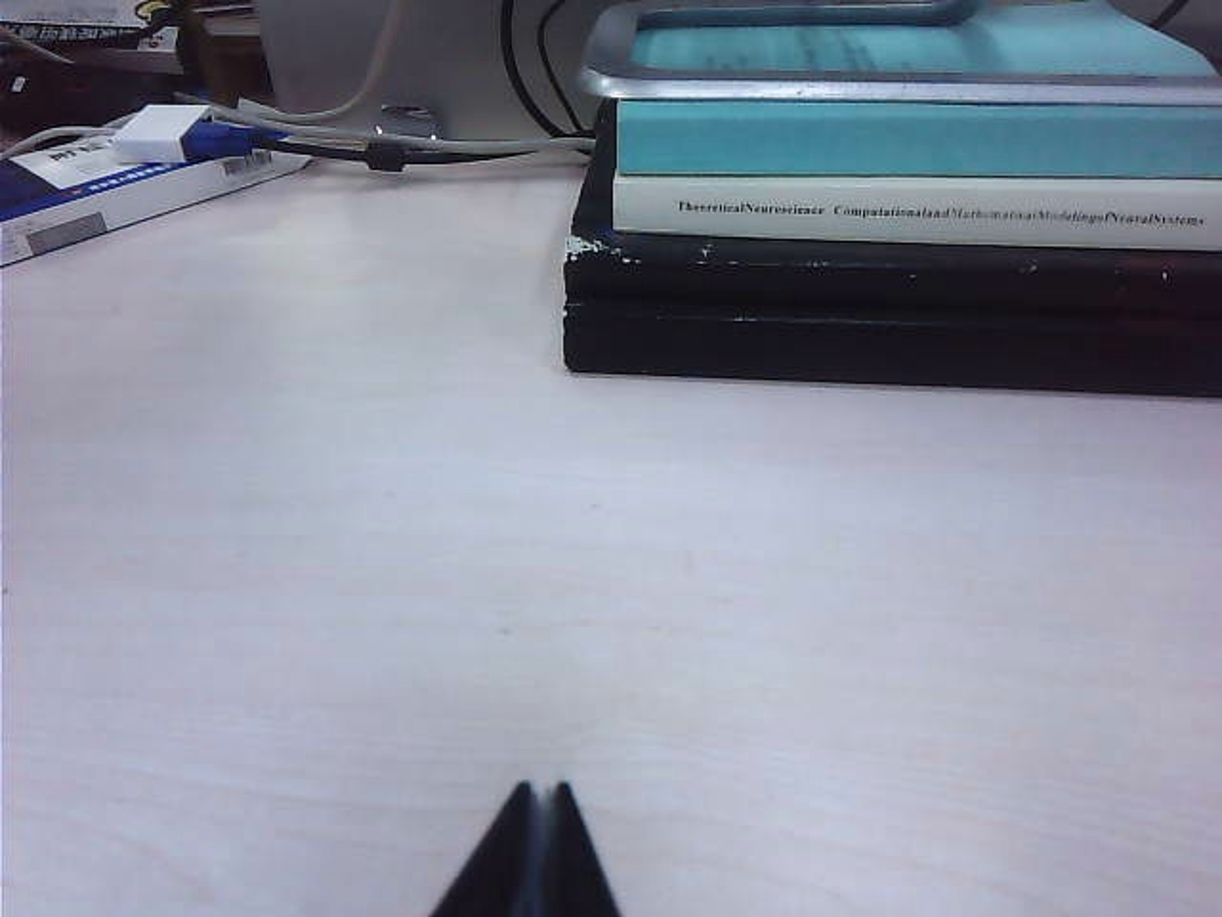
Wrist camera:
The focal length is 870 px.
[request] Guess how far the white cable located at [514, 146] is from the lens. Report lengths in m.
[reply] It's about 0.548 meters away.
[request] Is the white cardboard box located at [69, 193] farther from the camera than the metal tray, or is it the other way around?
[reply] The more distant is the white cardboard box.
